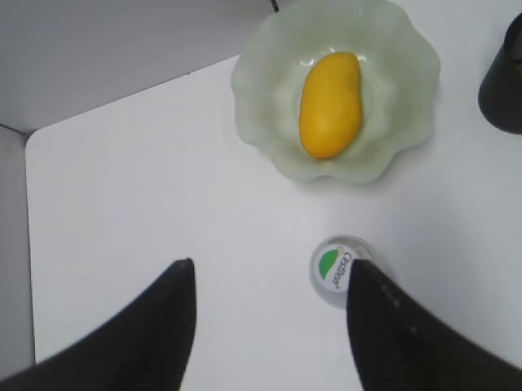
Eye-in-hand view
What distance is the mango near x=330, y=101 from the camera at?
about 41.5 centimetres
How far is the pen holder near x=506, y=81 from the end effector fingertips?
about 33.6 centimetres
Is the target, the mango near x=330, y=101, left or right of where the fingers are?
right
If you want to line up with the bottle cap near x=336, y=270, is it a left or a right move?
right
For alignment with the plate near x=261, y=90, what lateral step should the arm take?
0.4 centimetres left
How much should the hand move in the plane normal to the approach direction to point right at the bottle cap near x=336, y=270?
4.6 centimetres right and 7.6 centimetres down
